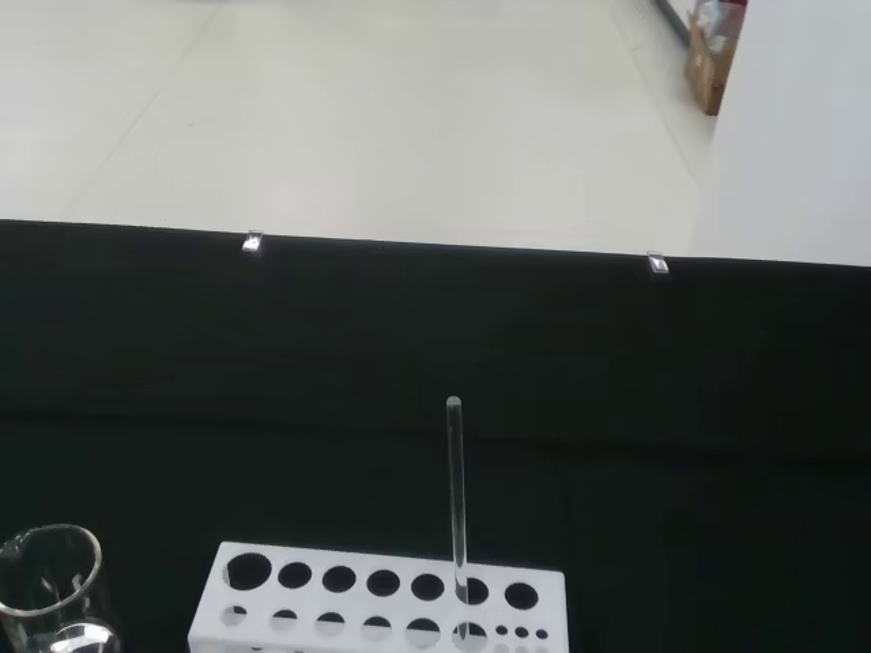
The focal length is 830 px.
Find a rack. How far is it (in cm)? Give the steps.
Position in the image: (380, 606)
Edges: (202, 597), (565, 597)
Apparent size = 565 − 202 = 363 px
Real size ≈ 22.7 cm
Distance from the camera = focal length × real size / apparent size = 830 × 22.7 / 363 = 51.9 cm
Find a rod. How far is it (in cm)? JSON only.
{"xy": [457, 504], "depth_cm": 48.4}
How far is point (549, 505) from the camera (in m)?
0.70
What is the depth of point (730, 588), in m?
0.65
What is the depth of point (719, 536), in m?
0.69
